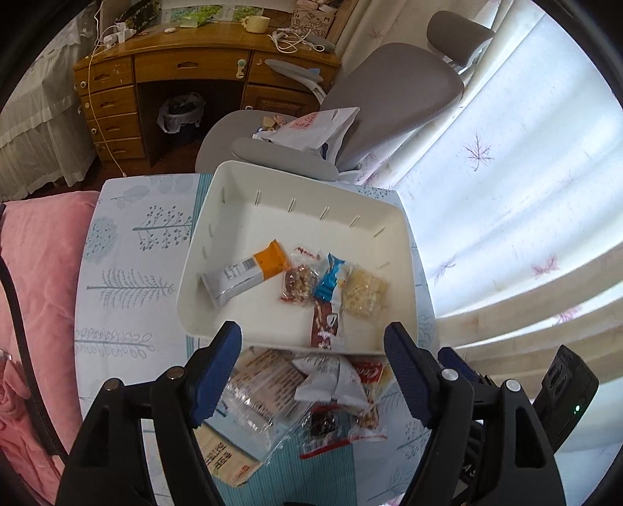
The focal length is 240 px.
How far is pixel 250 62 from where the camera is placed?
2.106 feet

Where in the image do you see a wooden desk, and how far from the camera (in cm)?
[187, 78], 64.1 cm

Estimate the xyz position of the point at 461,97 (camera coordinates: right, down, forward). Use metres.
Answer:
(0.291, -0.320, 0.306)

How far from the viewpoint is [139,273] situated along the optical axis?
299mm

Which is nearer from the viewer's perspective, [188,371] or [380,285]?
[188,371]

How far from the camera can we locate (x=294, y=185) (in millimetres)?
362

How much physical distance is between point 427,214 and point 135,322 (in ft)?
1.886

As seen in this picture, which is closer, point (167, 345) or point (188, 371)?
point (188, 371)

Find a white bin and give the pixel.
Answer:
[241, 202]

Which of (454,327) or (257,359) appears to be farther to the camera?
(454,327)

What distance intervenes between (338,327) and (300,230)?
176 mm

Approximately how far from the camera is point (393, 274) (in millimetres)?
391

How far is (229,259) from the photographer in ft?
1.160

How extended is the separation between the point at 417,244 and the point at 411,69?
0.474m

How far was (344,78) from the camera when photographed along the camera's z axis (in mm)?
666

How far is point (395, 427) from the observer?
13.09 inches

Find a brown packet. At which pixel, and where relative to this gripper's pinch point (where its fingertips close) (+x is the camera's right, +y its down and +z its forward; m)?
(324, 325), offset (0.021, 0.055, 0.212)

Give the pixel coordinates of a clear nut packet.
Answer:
[298,282]

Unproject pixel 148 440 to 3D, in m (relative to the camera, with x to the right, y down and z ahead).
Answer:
(-0.229, 0.250, 0.211)

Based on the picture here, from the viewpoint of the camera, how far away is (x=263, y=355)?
0.882ft

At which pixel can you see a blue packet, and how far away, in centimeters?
(329,282), 36.8 centimeters

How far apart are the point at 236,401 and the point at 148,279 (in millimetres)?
223

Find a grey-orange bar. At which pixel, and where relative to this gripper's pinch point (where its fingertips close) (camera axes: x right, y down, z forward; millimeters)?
(247, 273), offset (-89, -22, 204)
